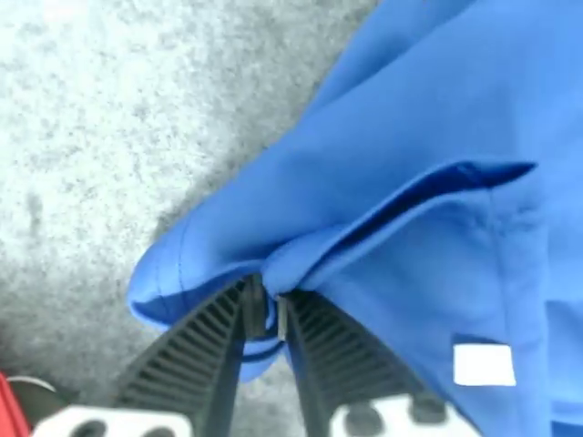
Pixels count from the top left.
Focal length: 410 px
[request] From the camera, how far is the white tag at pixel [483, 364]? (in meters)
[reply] about 0.142 m
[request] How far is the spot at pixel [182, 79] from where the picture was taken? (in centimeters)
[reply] about 12.6 cm
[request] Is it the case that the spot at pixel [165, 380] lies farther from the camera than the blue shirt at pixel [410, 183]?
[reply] no
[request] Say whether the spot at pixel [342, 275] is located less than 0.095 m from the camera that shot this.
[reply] no
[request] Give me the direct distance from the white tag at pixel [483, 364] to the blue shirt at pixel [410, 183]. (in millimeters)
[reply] about 70 mm
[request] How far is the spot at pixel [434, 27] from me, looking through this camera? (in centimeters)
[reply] about 11.5 cm
